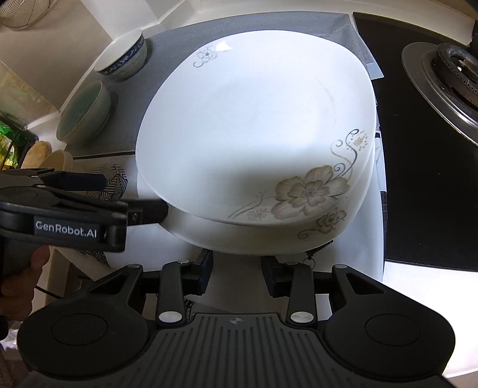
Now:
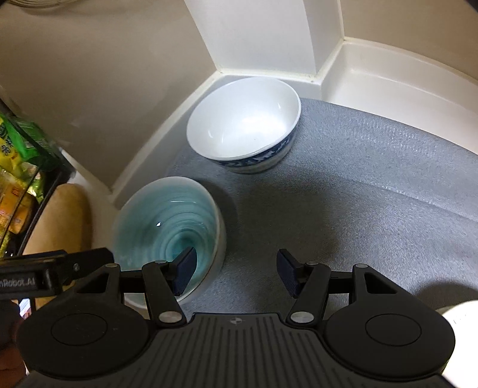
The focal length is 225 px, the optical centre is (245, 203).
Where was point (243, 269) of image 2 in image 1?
[120, 114]
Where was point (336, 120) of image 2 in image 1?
[172, 36]
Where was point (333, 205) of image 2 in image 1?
[164, 69]
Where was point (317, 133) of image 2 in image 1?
[161, 46]
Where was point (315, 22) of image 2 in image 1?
out of view
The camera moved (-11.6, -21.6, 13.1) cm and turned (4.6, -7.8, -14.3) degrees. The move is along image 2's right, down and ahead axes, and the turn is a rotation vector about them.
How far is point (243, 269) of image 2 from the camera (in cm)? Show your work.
In image 1: (120, 114)
Lens distortion: too large to triangulate
Depth by eye ≈ 19.8 cm
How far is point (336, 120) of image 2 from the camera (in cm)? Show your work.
In image 1: (172, 36)
Lens distortion: too large to triangulate
Depth by eye ≈ 22.7 cm
